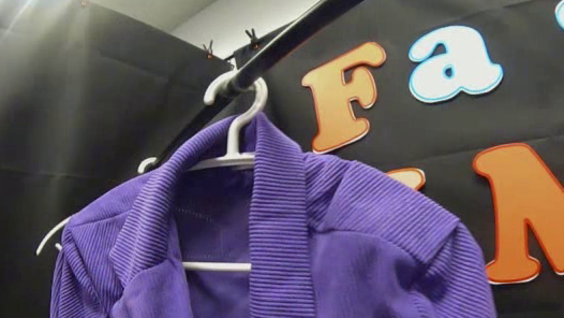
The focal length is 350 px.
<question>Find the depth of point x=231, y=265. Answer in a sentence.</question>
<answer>Point x=231, y=265 sits about 26.4cm away.</answer>
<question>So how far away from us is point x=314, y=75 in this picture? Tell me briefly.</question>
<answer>Somewhere near 115.7cm.</answer>
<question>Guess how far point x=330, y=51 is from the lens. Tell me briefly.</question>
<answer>Roughly 112.9cm.</answer>
